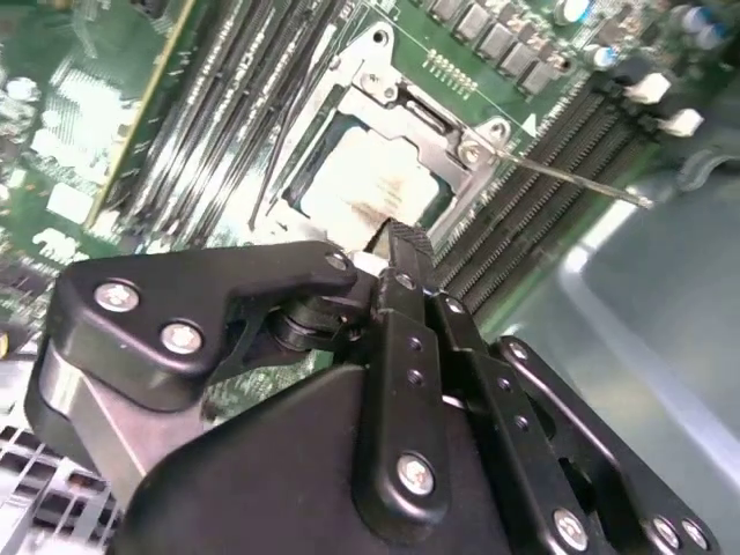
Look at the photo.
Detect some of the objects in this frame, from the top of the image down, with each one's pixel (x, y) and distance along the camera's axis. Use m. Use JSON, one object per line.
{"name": "cylindrical capacitor", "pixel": [709, 38], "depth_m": 0.161}
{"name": "cylindrical capacitor", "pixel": [600, 57], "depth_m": 0.161}
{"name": "cylindrical capacitor", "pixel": [21, 89], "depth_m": 0.157}
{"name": "black memory slot", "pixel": [585, 103], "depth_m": 0.174}
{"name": "black memory slot", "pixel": [498, 235], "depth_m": 0.198}
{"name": "black memory slot", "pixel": [549, 244], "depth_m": 0.202}

